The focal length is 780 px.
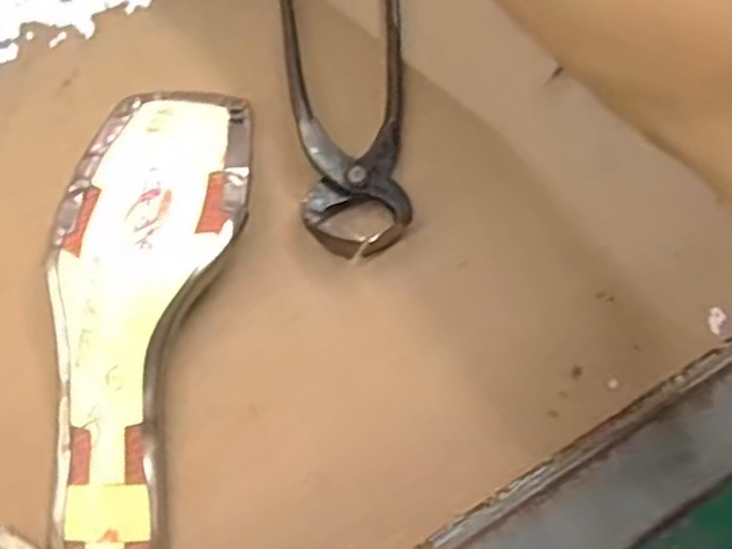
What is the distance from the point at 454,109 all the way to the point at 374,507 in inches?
7.09

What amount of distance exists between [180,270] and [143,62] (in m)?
0.119

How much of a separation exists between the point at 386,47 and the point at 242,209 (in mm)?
115

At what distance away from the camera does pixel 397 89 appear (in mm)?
371

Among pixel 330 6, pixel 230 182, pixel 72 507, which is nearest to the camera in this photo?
pixel 72 507

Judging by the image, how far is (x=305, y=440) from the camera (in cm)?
33.1

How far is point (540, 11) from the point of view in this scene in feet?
0.921

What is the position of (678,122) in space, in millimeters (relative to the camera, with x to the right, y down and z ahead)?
(94, -49, 265)

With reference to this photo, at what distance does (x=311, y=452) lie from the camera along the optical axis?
1.082ft

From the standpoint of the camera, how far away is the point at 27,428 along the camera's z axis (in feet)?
1.020

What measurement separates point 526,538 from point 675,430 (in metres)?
0.076

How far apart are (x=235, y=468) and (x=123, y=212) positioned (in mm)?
116

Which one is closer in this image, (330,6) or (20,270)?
(20,270)

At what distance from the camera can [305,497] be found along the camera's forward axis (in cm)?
32.4

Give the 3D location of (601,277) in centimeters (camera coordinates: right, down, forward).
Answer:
(9.6, -0.1, 36.3)

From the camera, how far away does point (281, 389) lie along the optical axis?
0.333m

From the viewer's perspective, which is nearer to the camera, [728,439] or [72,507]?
[72,507]

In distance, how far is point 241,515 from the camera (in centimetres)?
31.7

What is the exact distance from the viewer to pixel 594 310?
1.175ft

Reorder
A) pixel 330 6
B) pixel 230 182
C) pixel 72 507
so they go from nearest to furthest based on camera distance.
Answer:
pixel 72 507 < pixel 230 182 < pixel 330 6

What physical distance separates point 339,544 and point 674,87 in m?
0.205

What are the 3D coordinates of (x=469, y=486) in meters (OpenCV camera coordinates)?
(0.037, 0.084, 0.334)
